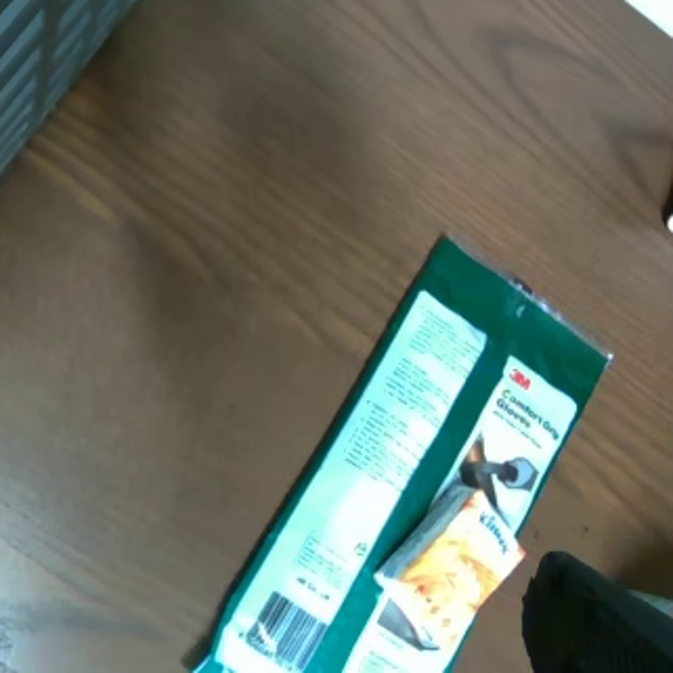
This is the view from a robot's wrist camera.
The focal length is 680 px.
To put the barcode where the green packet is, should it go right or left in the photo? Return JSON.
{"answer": "right"}

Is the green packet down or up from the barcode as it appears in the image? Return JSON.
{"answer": "up"}

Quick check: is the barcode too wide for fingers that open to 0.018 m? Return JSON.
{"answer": true}

